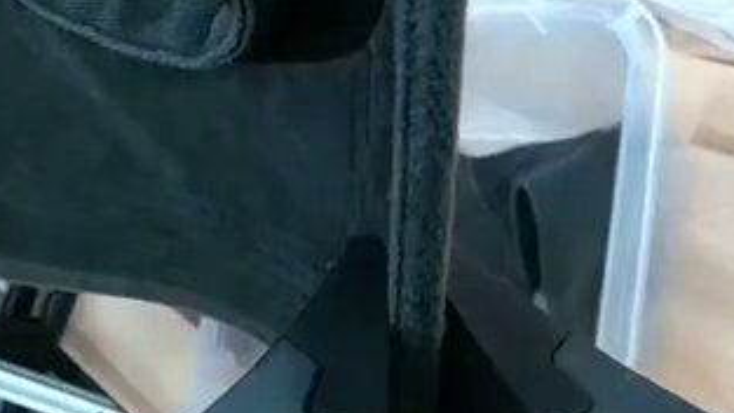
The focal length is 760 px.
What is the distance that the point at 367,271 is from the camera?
0.307 feet

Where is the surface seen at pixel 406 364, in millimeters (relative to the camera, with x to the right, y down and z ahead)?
(4, 17, 84)

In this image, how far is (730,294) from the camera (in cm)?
36.9

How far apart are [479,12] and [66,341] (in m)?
0.483

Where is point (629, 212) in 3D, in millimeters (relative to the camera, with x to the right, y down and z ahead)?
(87, 2, 257)

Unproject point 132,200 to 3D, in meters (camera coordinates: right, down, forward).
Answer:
(-0.053, -0.001, 0.170)

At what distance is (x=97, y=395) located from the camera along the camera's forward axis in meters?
0.601

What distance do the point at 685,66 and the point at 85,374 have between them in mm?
494

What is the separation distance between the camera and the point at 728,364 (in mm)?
364

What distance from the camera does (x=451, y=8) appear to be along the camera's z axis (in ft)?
0.231

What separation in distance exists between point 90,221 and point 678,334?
30.2 cm

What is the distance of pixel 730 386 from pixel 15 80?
1.092 ft

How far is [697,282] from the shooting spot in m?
0.377

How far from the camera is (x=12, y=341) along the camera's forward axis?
2.011 feet

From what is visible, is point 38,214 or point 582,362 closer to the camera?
point 582,362

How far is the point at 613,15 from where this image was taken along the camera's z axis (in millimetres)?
268

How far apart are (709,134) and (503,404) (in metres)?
0.358

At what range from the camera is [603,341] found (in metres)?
0.255
